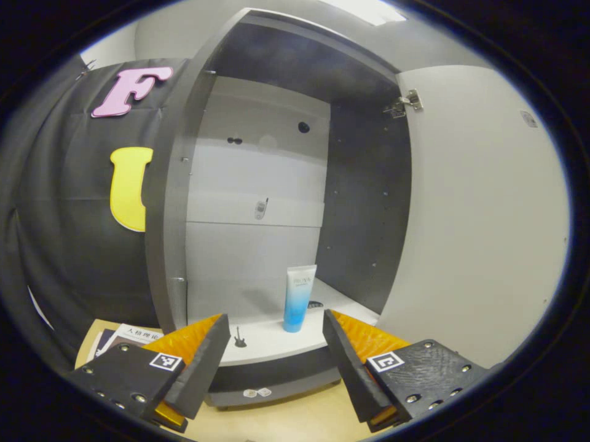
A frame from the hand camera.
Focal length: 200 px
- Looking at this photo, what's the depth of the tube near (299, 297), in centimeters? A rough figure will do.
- 27 centimeters
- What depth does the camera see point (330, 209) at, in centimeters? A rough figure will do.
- 52 centimeters
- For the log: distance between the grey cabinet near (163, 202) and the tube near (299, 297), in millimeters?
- 235 millimeters
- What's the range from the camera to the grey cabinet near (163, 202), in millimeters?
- 123 millimeters
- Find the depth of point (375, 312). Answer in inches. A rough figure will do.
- 14 inches
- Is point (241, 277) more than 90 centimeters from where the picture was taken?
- no
